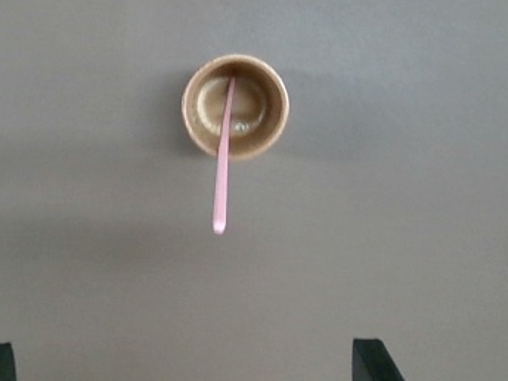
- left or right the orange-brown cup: right
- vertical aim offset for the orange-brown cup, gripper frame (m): up 0.05
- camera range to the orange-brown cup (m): 0.55
